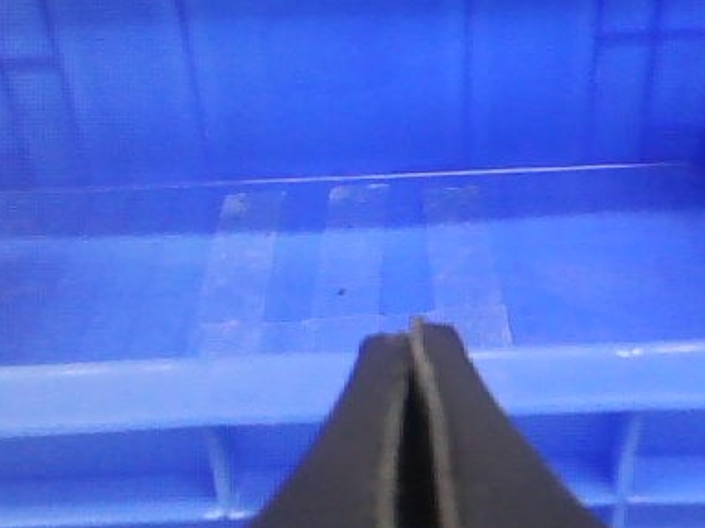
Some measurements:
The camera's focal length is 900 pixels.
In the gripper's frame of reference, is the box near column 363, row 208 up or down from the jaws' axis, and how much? It's 112mm down.
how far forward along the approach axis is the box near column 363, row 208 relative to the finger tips Still 310mm.
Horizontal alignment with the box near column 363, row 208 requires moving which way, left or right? Left, that's it.
